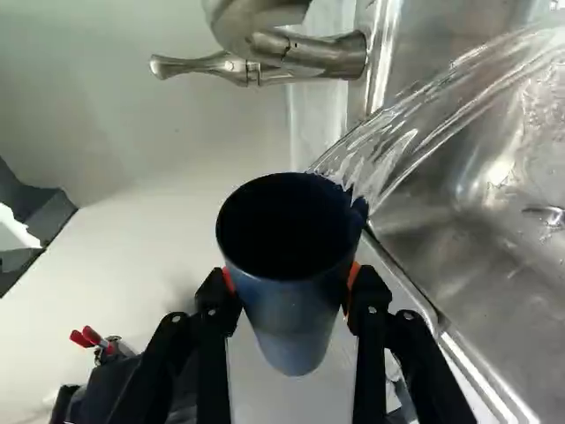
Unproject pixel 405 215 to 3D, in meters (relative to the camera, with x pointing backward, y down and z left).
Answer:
(-0.387, -0.009, -0.213)

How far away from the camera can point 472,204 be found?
37.9 cm

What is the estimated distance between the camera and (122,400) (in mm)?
82

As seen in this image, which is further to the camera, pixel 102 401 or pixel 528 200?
pixel 102 401

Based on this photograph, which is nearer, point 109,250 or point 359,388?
point 359,388

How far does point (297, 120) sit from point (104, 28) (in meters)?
0.31

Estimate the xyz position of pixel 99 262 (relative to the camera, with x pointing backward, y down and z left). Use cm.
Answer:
(-48.4, 9.7, 44.2)

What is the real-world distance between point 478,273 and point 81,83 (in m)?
0.66

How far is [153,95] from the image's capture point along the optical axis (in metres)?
0.34

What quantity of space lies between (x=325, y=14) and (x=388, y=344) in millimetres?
432

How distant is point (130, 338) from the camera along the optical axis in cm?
66.2

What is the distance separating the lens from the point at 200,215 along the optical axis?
48.9 centimetres

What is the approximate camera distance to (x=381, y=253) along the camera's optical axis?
1.088 feet

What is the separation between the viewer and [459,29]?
251mm

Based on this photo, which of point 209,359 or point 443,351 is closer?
point 209,359

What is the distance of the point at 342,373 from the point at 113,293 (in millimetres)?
586

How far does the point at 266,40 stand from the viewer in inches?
7.31
